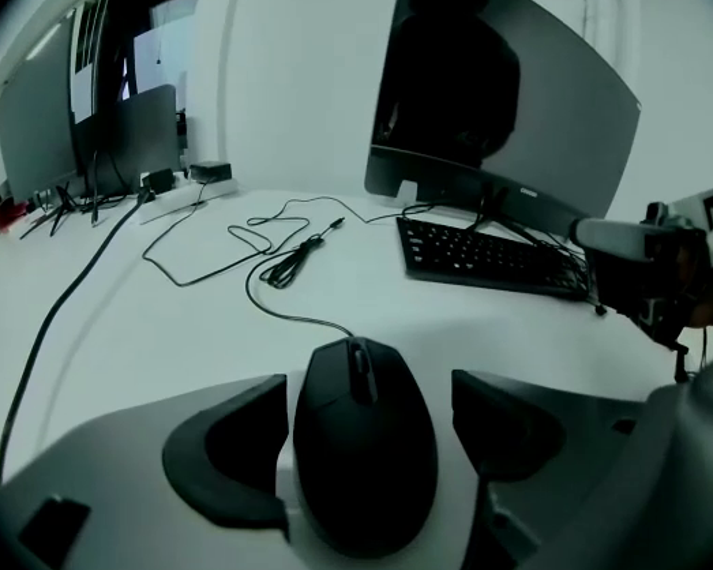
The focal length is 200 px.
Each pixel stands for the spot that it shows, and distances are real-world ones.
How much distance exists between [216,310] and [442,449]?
0.187 meters

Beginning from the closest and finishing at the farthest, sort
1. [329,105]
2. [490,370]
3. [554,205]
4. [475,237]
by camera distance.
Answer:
[490,370] < [475,237] < [554,205] < [329,105]

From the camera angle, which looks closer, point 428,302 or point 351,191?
point 428,302

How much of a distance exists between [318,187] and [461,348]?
0.493 metres

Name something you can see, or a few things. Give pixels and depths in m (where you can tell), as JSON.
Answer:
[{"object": "black keyboard", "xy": [487, 255], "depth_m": 0.231}, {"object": "black computer mouse", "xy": [366, 461]}, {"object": "monitor", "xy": [502, 113], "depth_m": 0.220}]

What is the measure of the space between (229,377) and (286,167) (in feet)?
1.663

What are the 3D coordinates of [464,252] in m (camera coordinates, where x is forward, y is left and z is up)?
(0.229, -0.131, 0.039)

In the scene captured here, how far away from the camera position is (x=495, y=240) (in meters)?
0.272

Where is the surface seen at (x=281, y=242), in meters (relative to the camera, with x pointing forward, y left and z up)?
(0.246, 0.093, 0.052)

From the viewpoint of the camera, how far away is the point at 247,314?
0.508 feet

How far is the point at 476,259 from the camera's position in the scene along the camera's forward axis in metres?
0.221

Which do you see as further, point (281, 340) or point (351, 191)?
point (351, 191)

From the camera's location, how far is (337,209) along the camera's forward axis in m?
0.356

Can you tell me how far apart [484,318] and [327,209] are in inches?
11.85

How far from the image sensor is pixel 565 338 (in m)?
0.156

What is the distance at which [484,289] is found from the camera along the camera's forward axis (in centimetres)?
20.9

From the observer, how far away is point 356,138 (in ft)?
1.382

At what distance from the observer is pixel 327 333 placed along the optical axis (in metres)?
0.149
